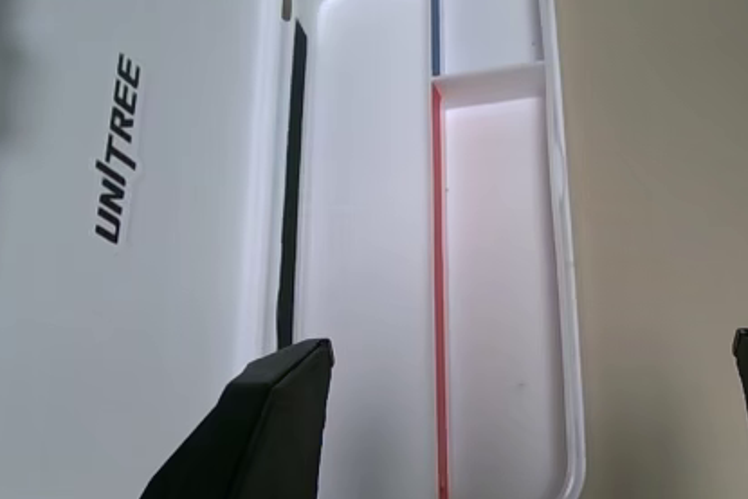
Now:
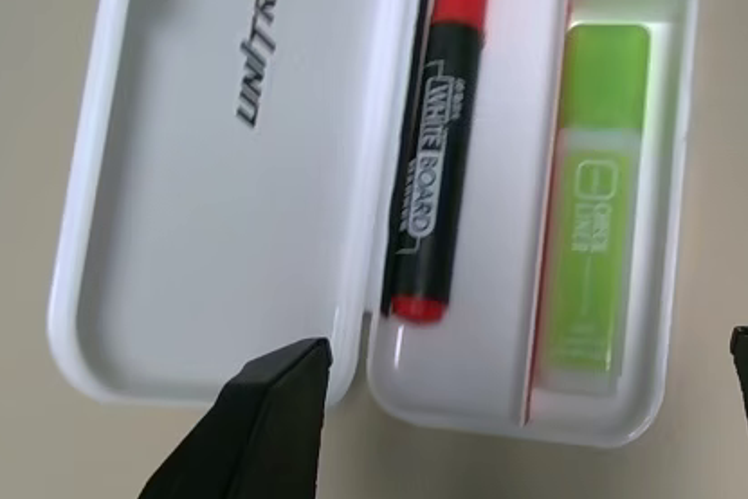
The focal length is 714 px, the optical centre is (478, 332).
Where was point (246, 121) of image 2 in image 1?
[106, 239]
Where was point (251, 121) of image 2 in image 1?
[112, 239]
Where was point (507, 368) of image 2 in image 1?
[418, 460]
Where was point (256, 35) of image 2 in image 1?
[113, 154]
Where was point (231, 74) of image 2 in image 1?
[87, 192]
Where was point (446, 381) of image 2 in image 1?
[355, 484]
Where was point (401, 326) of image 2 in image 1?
hidden
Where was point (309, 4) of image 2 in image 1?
[170, 122]
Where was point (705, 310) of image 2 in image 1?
[617, 369]
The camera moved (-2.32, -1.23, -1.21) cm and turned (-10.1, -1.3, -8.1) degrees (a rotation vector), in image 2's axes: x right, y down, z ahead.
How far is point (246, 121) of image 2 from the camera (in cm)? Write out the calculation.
In image 1: (106, 239)
Lens distortion: small
Without the rotation = (106, 239) rotated by (10.1, 1.3, 8.1) degrees = (136, 56)
Parallax in x = 136 - 246 = -110 px
Pixels from centre = 136 - 478 = -342 px
Depth = (focal length · move right - pixels from centre · move ahead) / parallax = (714 · (-2.32) - (-342) · (-1.21)) / (-110) = (-1656.48 - 413.82) / (-110) = -2070.3 / (-110) = 18.8 cm
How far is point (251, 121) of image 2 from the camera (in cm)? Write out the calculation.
In image 1: (112, 239)
Lens distortion: small
Without the rotation = (112, 239) rotated by (10.1, 1.3, 8.1) degrees = (142, 56)
Parallax in x = 142 - 251 = -109 px
Pixels from centre = 142 - 478 = -336 px
Depth = (focal length · move right - pixels from centre · move ahead) / parallax = (714 · (-2.32) - (-336) · (-1.21)) / (-109) = (-1656.48 - 406.56) / (-109) = -2063.04 / (-109) = 18.9 cm
